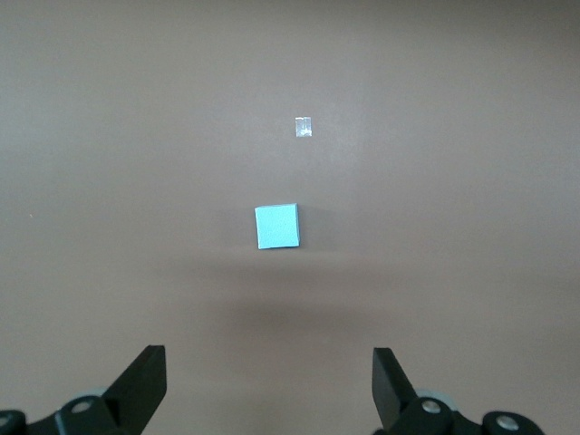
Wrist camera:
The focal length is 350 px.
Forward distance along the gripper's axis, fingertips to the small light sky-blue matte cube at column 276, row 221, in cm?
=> 35.3 centimetres.
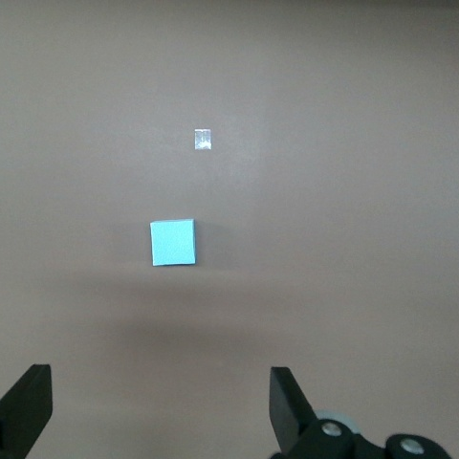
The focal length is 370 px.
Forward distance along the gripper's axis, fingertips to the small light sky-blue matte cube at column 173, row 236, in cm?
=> 35.7 centimetres.
